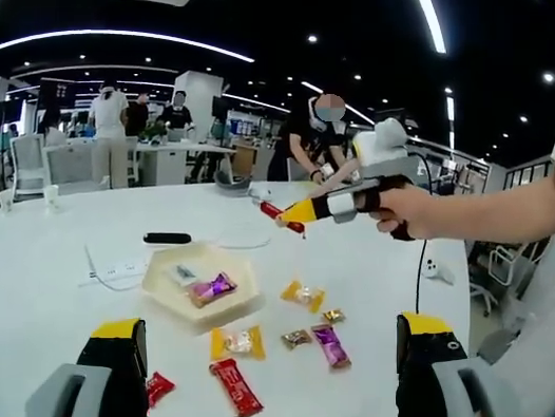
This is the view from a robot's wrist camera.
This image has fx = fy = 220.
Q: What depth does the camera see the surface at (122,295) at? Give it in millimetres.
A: 292
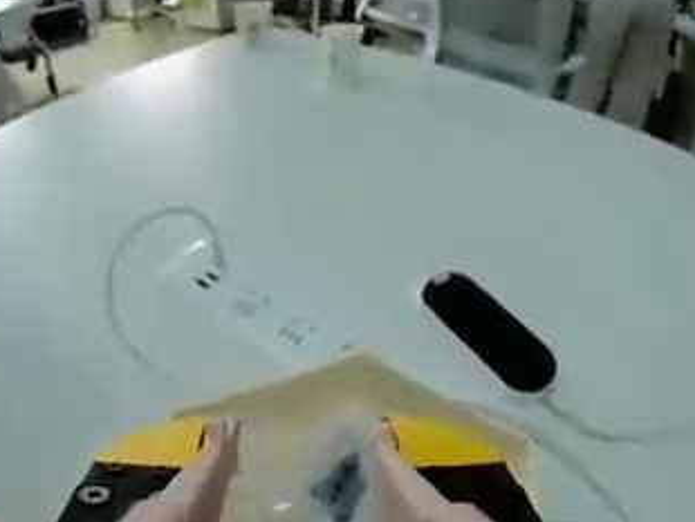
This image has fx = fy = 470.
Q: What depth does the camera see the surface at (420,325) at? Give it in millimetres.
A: 338
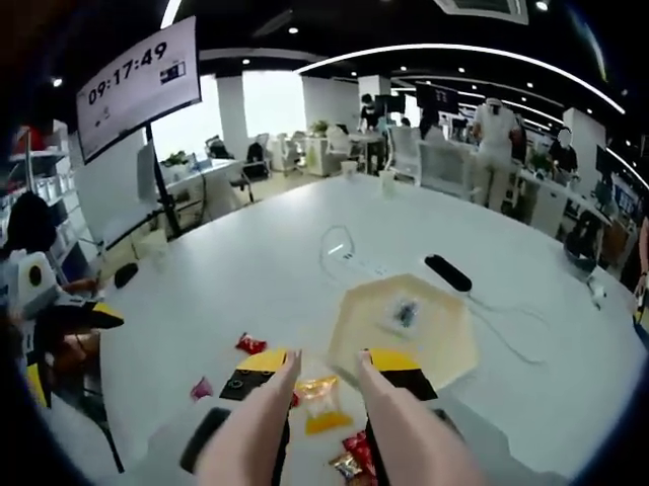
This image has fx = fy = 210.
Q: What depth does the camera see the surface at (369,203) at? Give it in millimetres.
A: 707
